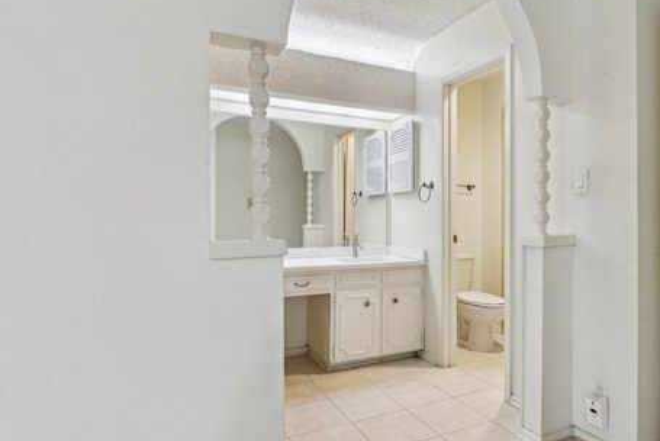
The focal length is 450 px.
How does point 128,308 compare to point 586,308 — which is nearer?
point 128,308

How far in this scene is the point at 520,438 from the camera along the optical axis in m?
2.02

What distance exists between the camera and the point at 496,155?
13.5 feet

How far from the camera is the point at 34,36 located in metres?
1.25

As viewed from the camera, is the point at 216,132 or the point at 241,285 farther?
the point at 216,132

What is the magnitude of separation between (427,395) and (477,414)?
365mm

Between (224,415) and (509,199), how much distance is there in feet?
6.08

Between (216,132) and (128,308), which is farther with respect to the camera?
(216,132)

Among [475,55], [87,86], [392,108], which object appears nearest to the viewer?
[87,86]

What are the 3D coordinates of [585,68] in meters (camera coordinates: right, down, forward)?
(1.20, -0.71, 1.96)

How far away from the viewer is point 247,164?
3340 millimetres

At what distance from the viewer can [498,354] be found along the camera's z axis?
3395mm

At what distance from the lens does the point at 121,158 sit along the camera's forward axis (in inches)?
51.9

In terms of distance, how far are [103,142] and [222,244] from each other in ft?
1.38

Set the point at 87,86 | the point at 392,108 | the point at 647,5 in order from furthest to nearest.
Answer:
1. the point at 392,108
2. the point at 647,5
3. the point at 87,86

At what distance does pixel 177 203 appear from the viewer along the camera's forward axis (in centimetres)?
137

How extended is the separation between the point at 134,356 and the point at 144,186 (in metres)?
0.48

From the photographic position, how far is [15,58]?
4.05 ft

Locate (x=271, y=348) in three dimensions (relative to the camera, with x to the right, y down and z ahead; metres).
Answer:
(-0.18, 0.41, 1.46)

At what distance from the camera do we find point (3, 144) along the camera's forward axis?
4.04 ft

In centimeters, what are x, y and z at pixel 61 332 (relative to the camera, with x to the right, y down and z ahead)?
(-70, 30, 128)

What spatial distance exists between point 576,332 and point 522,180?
33.5 inches

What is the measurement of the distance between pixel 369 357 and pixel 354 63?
2.14 meters
